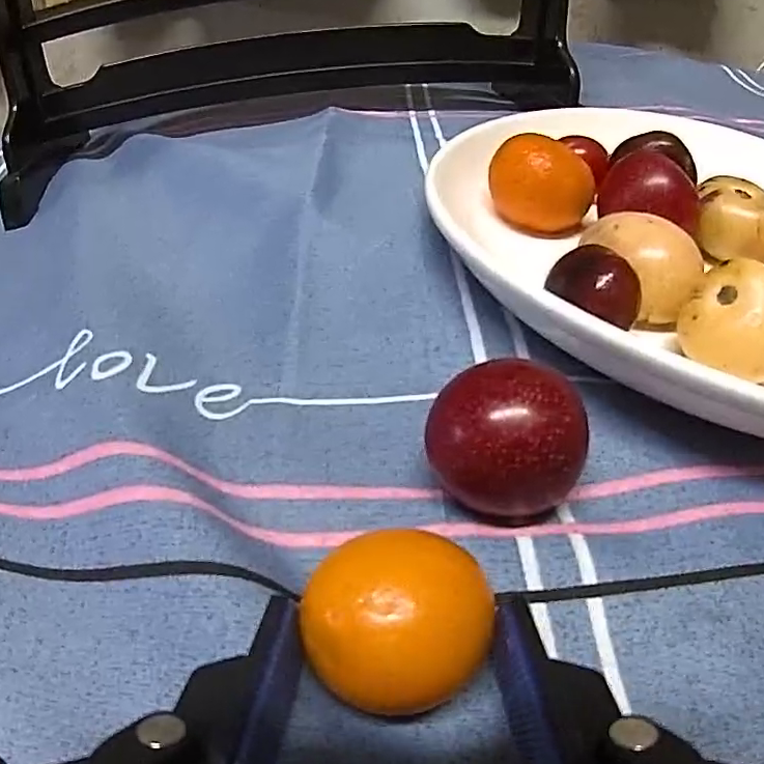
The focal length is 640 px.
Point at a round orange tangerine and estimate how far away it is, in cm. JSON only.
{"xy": [397, 607], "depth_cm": 10.8}
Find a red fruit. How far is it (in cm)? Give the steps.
Position in the image: (507, 430)
Opposite edges: (431, 407), (582, 468)
Apparent size = sqrt((582 - 431)^2 + (468 - 407)^2) = 163 px
Actual size ≈ 3.8 cm
Distance from the camera = focal length * actual size / apparent size = 640 * 3.8 / 163 = 14.9 cm
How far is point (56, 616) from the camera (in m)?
0.135
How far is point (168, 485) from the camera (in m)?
0.153
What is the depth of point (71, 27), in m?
0.294
